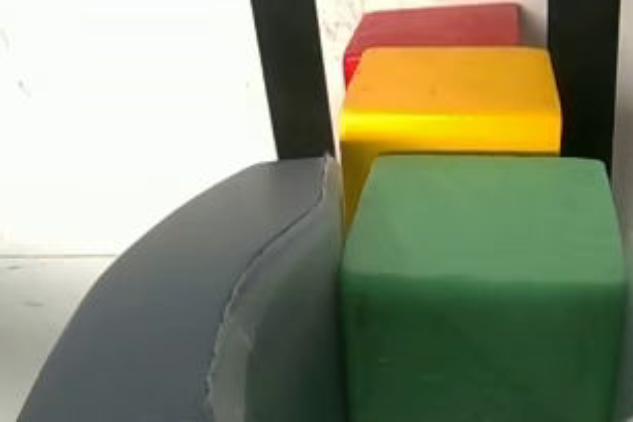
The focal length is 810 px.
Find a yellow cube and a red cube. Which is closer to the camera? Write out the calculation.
Yellow cube: pixel (416, 100), depth ≈ 15.1 cm
Red cube: pixel (449, 23), depth ≈ 20.4 cm
Comparison: 15.1 < 20.4
Closer: yellow cube
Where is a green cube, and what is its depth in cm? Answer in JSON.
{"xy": [480, 265], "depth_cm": 11.3}
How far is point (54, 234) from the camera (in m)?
0.28
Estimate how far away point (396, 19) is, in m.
0.21
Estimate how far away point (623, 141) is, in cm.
22.6
